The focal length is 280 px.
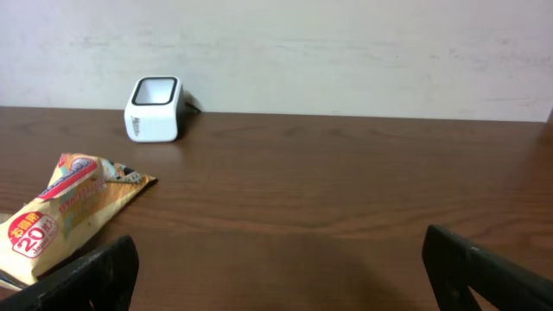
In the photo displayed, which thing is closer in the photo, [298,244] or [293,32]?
[298,244]

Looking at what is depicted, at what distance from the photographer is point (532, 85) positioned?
55.2 centimetres

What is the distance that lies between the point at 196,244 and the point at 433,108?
1.776 ft

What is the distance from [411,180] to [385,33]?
11.29 inches

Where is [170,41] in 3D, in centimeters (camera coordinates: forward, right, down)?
(54.5, -20.2, -22.2)

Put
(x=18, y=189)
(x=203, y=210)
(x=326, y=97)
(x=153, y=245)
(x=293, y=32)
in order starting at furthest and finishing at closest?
(x=326, y=97) > (x=293, y=32) > (x=18, y=189) > (x=203, y=210) > (x=153, y=245)

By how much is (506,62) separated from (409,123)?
0.672 ft

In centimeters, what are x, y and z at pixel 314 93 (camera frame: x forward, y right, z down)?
(58.4, 8.3, -12.6)

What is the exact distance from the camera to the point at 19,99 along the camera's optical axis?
62.8 cm

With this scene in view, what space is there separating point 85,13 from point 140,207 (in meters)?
0.42

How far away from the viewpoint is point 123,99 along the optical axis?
61.4 cm

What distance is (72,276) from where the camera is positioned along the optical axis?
6.8 cm

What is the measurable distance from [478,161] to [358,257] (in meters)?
0.31

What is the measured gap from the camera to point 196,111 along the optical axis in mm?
617

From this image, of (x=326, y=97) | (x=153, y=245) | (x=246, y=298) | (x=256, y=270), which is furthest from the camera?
(x=326, y=97)

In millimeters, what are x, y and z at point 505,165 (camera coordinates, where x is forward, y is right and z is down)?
(444, 369, 18)

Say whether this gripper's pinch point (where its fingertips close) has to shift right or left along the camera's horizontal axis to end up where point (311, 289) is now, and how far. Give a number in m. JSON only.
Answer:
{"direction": "right", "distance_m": 0.035}

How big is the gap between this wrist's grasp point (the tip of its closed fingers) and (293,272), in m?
0.20

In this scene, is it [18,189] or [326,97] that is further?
[326,97]

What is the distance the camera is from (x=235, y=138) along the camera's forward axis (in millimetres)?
511

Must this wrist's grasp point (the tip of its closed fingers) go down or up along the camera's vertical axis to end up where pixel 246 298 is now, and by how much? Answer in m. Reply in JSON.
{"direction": "down", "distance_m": 0.095}

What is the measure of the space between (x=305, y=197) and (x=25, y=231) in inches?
11.19

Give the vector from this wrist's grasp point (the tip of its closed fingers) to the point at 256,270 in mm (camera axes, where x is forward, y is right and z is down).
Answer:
(181, -17, 80)

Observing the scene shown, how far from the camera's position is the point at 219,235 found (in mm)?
316

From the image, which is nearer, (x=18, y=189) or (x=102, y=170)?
(x=102, y=170)

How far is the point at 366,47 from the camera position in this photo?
533 mm

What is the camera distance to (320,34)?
52.5cm
